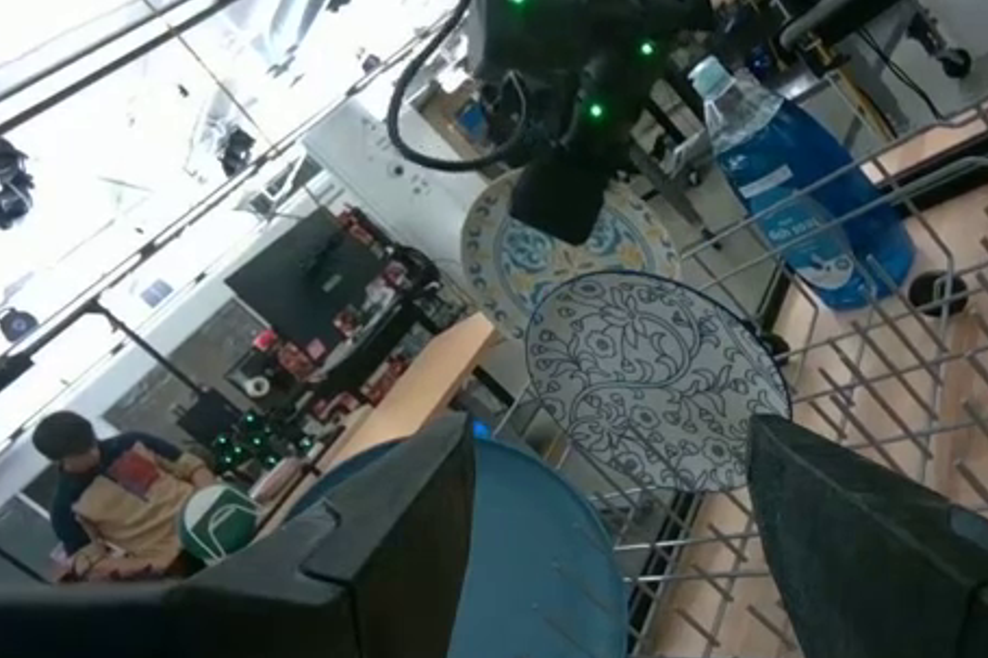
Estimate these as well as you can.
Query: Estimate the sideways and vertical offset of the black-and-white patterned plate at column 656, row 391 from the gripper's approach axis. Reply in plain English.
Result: Shift 0.071 m right and 0.182 m down.
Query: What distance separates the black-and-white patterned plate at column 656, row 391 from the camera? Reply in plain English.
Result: Close to 0.541 m.
